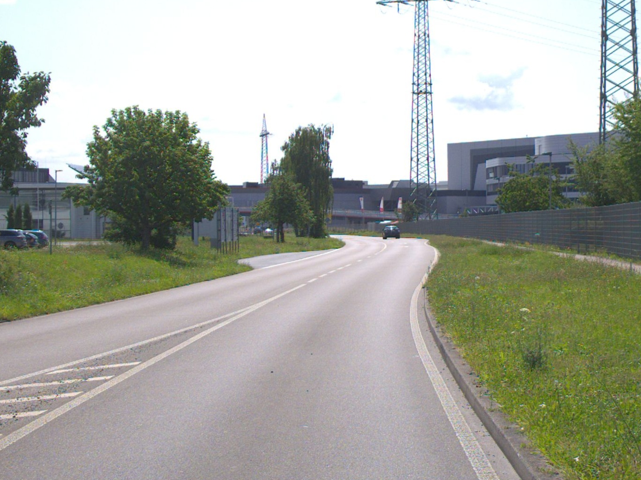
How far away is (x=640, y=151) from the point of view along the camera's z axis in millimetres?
64334

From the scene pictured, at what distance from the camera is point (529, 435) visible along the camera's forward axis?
10.9 m

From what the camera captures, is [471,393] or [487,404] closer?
[487,404]

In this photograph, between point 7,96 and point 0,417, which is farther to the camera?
point 7,96

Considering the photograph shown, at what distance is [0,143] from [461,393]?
28.9 m

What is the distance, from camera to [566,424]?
35.6ft

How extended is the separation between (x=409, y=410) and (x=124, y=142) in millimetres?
55841

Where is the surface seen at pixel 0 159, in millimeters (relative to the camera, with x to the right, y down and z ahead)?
(-8327, -2077, 42116)

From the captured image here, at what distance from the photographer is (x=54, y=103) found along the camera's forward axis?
1673 inches

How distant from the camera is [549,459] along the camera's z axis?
383 inches

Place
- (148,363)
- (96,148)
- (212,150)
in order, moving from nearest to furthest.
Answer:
1. (148,363)
2. (96,148)
3. (212,150)

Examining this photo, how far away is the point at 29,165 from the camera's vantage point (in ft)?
140

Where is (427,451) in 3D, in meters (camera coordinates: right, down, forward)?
(0.72, 1.43, 10.98)

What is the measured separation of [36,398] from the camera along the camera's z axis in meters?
14.6

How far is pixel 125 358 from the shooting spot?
19.4 meters

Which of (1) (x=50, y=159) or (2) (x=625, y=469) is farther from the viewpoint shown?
(1) (x=50, y=159)

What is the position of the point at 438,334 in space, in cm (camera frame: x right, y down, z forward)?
(162, 130, 2228)

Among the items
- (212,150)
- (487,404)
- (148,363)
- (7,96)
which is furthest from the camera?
(212,150)

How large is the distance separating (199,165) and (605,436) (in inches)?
2243

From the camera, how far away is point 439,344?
20.4m

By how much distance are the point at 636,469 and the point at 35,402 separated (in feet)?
22.8

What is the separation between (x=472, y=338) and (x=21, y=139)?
25546mm

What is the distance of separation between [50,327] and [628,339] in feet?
38.4
